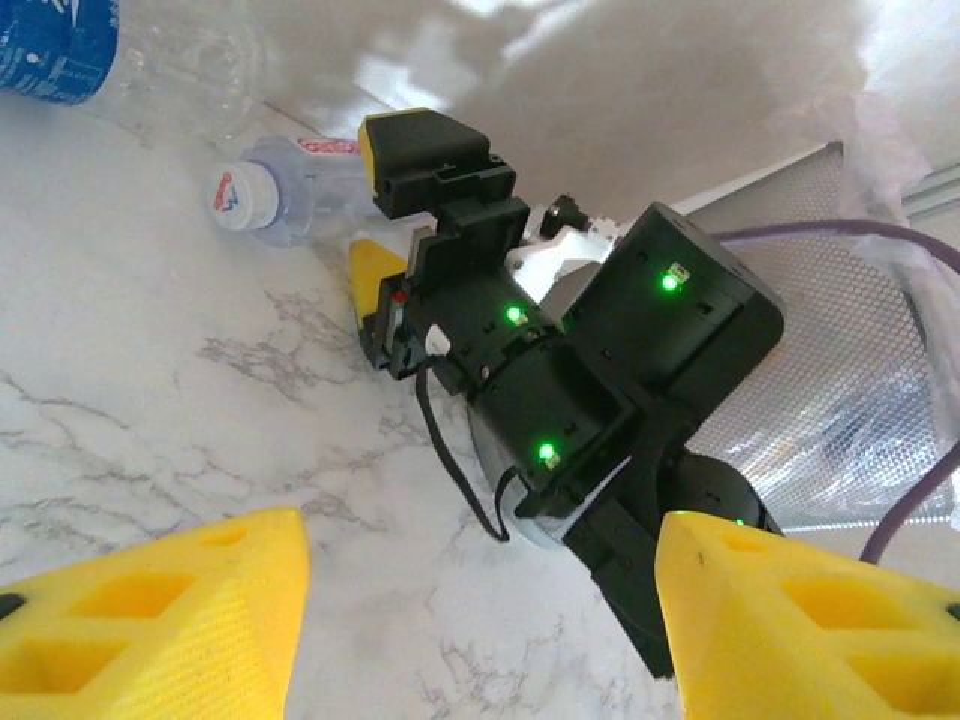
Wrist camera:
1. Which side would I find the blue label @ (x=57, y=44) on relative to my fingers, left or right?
I'm going with left.
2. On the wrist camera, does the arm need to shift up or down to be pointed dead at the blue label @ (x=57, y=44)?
Up in the wrist-cam view.
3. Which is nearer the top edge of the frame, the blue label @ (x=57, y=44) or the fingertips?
The blue label @ (x=57, y=44) is nearer the top of the frame than the fingertips.
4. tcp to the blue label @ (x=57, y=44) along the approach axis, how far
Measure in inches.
Approx. 6.7 inches.
